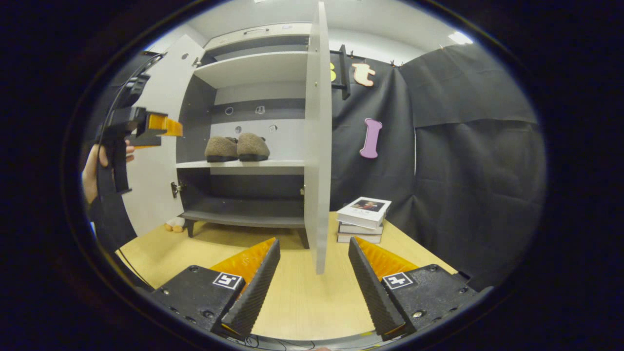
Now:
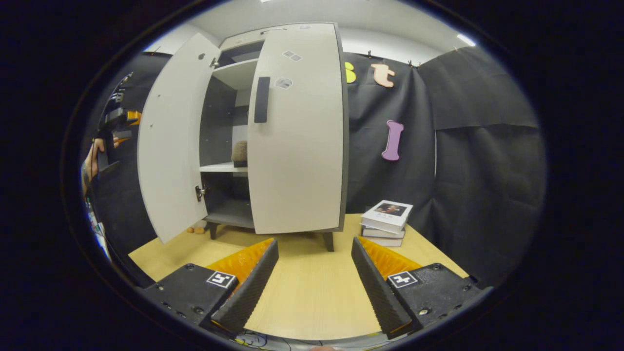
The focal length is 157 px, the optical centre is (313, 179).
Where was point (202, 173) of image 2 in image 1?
[178, 170]
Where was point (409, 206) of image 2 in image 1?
[387, 202]
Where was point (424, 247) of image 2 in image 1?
[405, 243]
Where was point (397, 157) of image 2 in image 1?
[375, 154]
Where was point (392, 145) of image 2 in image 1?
[370, 143]
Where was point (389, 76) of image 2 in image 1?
[369, 75]
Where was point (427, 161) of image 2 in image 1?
[406, 158]
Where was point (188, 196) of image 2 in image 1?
[165, 193]
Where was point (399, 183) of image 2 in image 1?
[378, 180]
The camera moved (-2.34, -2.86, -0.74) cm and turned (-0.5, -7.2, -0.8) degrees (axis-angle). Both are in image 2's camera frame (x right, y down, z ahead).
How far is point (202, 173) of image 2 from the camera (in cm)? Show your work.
In image 1: (178, 170)
Lens distortion: too large to triangulate
Depth ≈ 54.5 cm
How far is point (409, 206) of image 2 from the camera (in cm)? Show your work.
In image 1: (387, 202)
Lens distortion: too large to triangulate
Depth ≈ 87.9 cm
